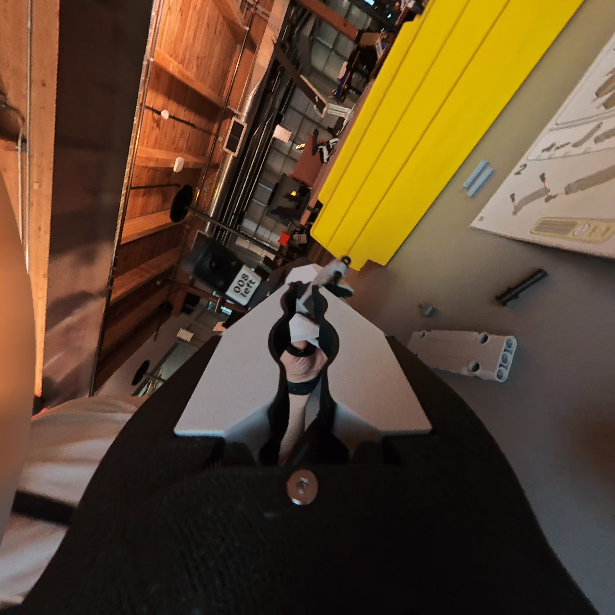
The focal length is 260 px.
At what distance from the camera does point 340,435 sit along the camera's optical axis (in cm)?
7.3

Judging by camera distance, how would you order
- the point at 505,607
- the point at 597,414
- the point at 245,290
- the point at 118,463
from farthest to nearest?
the point at 245,290 > the point at 597,414 > the point at 118,463 > the point at 505,607

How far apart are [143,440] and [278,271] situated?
0.779ft

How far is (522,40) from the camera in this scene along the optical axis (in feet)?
0.666

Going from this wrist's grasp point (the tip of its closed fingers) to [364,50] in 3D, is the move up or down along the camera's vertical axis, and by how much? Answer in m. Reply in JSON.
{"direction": "up", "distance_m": 4.167}

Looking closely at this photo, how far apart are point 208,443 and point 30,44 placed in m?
3.475

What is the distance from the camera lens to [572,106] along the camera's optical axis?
0.519 feet

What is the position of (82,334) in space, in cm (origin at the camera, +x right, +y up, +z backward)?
(-292.1, -34.7, -334.4)

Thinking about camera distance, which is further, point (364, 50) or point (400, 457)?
point (364, 50)

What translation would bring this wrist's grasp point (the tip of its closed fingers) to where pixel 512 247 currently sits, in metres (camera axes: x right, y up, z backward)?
(0.125, 0.023, -0.003)

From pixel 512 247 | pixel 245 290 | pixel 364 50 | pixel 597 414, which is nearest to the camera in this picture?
pixel 597 414

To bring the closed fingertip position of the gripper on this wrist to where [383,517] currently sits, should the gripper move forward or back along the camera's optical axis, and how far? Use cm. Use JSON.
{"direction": "back", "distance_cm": 10.7}

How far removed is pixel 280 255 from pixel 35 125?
2.406 meters

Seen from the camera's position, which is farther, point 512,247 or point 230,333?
point 512,247

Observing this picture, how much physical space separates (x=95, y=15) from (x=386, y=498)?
3.273 metres

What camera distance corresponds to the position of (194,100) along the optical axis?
489.2 cm

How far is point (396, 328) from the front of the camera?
0.235 m

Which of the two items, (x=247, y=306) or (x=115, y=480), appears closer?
(x=115, y=480)

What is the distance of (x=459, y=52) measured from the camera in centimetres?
20.6

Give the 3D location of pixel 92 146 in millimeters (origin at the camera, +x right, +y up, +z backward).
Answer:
(-1915, 1436, -2297)

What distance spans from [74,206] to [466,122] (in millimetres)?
3460

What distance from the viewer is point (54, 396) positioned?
3.769 m

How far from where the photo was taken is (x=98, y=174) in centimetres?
241.0

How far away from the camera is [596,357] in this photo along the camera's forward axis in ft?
0.323

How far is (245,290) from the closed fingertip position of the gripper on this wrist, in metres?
0.162

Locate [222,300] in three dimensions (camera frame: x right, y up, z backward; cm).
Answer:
(-144.5, 12.3, -440.1)

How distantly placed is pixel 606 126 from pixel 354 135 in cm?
33.8
